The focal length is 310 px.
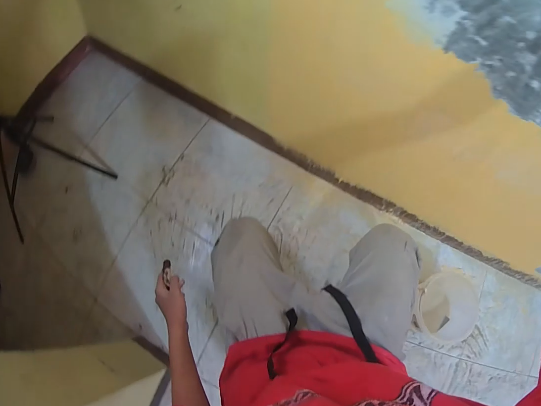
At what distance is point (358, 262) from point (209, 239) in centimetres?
48.0

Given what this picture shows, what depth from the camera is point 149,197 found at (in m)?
0.996

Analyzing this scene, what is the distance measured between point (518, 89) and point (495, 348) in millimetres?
961

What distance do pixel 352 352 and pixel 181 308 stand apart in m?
0.343

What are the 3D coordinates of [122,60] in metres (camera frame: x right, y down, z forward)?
(-0.686, -0.567, 1.108)

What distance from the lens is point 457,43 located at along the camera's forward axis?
355mm

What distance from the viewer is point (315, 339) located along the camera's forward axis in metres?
0.559

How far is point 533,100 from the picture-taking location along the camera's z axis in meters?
0.333

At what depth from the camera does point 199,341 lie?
0.859 m

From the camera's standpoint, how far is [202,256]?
941 millimetres

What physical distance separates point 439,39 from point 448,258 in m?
0.819

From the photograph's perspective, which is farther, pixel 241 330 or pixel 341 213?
pixel 341 213

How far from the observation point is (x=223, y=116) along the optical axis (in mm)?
1016

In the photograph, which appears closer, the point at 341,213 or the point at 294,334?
the point at 294,334

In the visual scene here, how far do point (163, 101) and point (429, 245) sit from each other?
1.112m

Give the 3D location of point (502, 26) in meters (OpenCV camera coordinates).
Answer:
(0.307, -0.251, 0.278)

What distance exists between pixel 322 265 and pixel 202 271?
378 mm

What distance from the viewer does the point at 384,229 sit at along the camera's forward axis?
25.67 inches

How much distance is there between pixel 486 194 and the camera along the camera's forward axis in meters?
0.622

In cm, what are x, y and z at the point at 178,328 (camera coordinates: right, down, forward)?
(-19.5, 24.1, 54.6)
